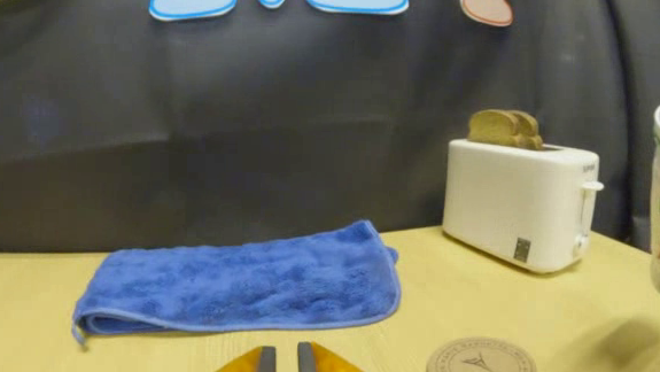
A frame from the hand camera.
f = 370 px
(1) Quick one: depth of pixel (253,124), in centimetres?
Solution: 51.1 centimetres, roughly.
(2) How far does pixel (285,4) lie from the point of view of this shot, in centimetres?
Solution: It's 47.9 centimetres away.
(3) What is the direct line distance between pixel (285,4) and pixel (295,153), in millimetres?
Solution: It's about 260 millimetres.
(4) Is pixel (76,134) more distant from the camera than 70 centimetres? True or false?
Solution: false
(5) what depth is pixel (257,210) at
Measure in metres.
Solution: Roughly 0.548 metres from the viewpoint.
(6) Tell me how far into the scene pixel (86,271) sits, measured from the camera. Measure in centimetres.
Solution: About 43.1 centimetres.
